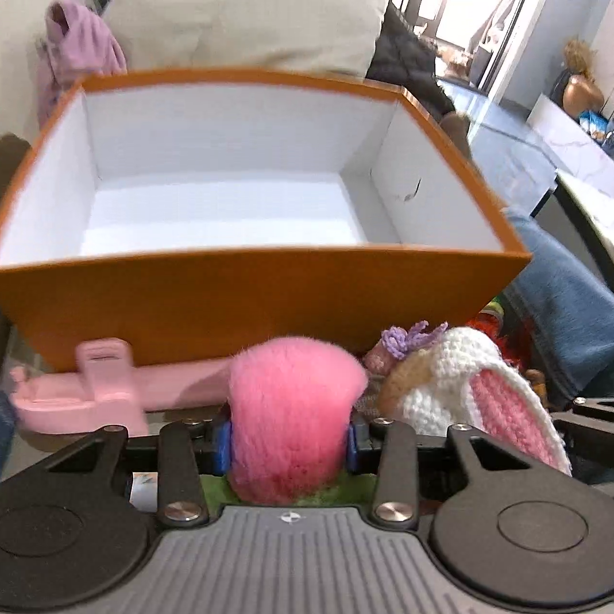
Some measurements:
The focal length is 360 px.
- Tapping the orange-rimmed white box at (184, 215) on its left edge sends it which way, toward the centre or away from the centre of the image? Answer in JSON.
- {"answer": "toward the centre"}
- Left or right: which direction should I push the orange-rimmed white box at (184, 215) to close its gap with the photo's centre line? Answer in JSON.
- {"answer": "right"}
